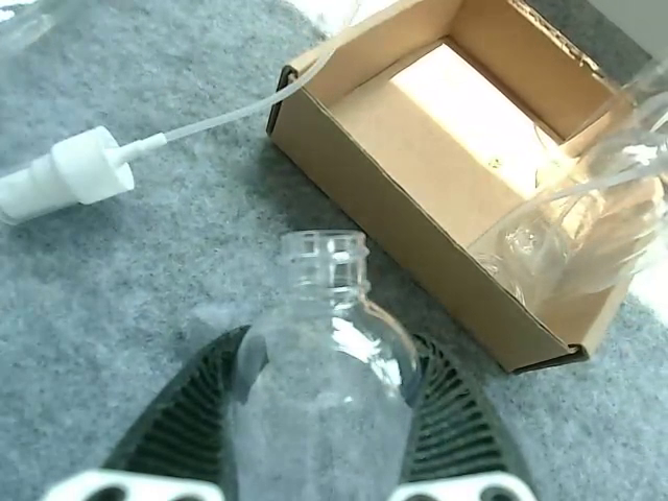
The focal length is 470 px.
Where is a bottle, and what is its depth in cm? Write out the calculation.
Location: (326, 380)
Edge pixels: (235, 365), (419, 365)
Span in pixels = 419 - 235 = 184 px
Physical span: about 4.4 cm
Distance from the camera = focal length * physical span / span in pixels = 470 * 4.4 / 184 = 11.2 cm
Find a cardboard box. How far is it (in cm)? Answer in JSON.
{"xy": [413, 129], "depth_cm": 24.4}
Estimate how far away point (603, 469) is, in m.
0.194
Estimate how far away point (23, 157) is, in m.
0.172
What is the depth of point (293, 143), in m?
0.198
